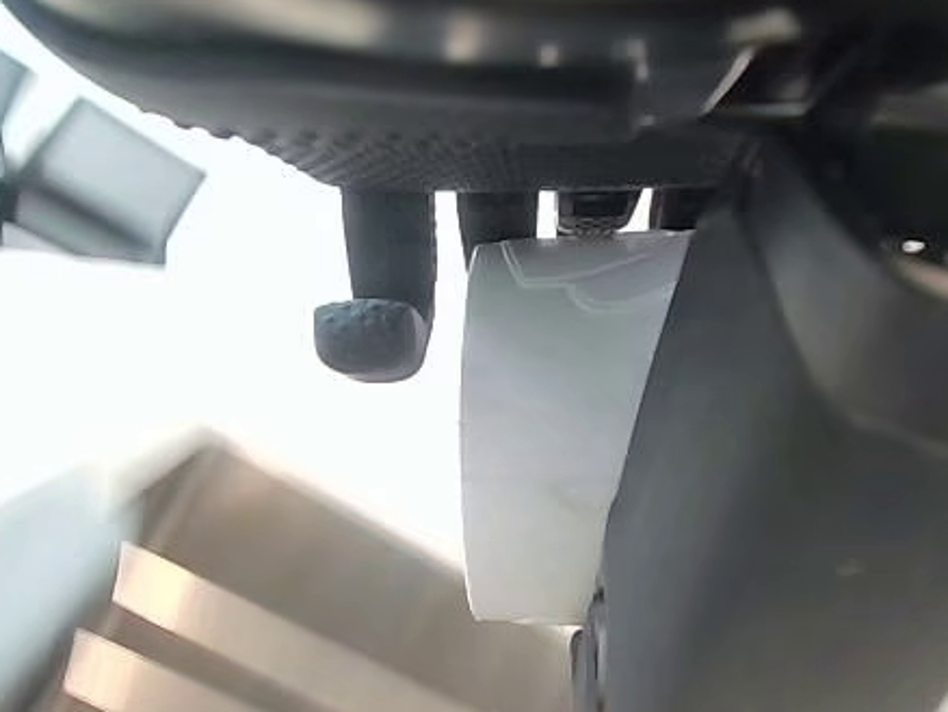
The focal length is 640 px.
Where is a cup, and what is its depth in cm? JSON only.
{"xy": [555, 416], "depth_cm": 9.4}
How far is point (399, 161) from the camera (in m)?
0.069
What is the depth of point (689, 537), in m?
0.068
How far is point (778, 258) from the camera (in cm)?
5.4
